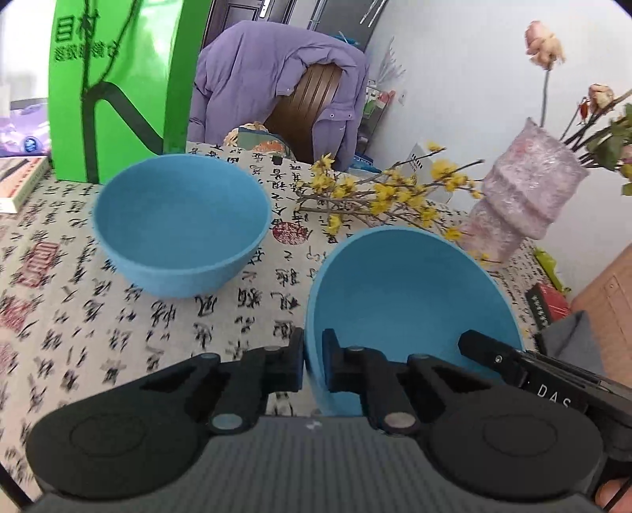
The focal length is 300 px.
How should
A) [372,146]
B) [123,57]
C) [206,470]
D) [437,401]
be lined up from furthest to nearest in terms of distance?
[372,146] > [123,57] > [437,401] > [206,470]

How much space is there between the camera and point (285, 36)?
2.361ft

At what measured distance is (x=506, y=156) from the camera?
1.152ft

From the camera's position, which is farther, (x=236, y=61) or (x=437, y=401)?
(x=236, y=61)

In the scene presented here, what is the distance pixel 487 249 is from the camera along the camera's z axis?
411 mm

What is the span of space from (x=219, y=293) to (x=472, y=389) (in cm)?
22.6

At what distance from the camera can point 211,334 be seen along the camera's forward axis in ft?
0.749

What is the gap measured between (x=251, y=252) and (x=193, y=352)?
0.093 metres

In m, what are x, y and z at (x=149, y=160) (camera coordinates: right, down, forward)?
(-0.157, -0.097, 0.235)

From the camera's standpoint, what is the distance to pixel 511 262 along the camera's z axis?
19.33 inches

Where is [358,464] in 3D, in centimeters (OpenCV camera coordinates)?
(0.8, 3.8, 4.6)

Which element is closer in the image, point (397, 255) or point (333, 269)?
point (333, 269)

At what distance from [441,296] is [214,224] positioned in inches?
8.64

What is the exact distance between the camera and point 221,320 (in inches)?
9.44

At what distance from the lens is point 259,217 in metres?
0.247

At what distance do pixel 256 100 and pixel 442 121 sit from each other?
85.0 centimetres

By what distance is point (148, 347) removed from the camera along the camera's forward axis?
0.657 ft

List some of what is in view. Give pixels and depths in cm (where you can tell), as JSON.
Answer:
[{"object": "tilted blue bowl", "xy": [407, 304], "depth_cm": 20.9}, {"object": "tablecloth", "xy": [59, 316]}]
